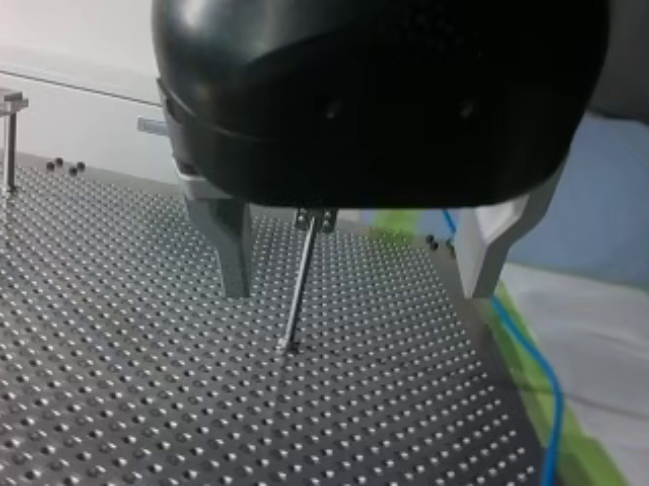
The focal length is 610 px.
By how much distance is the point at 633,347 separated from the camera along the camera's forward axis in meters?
0.70

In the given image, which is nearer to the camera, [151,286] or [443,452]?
[443,452]

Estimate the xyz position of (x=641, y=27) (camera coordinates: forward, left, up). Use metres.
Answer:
(1.284, -0.643, 0.437)

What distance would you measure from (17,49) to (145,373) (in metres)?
1.26

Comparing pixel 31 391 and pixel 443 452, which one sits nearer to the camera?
pixel 31 391

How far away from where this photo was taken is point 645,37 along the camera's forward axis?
127.9cm

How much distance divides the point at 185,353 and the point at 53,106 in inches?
39.51

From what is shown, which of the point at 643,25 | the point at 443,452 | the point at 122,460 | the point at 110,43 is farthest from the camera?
the point at 110,43

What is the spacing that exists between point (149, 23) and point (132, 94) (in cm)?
26.0

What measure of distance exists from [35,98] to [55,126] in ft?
0.22

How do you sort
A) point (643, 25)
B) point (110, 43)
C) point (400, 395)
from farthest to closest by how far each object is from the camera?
point (110, 43) > point (643, 25) > point (400, 395)

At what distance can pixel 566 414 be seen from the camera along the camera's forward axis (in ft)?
1.65

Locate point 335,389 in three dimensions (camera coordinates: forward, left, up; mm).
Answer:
(461, -8, -111)

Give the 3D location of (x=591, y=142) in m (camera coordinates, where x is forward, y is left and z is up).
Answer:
(1.248, -0.528, 0.199)

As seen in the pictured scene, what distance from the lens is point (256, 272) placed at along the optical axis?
0.64 meters

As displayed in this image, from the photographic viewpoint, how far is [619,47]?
133.1cm

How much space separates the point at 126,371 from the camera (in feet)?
1.39

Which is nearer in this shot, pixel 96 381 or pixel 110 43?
pixel 96 381

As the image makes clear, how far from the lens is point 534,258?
103.8 cm

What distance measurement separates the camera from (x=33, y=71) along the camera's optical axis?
4.146ft

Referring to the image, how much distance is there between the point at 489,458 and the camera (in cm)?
42.0

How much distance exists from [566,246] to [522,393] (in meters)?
0.60

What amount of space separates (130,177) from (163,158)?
1.545ft
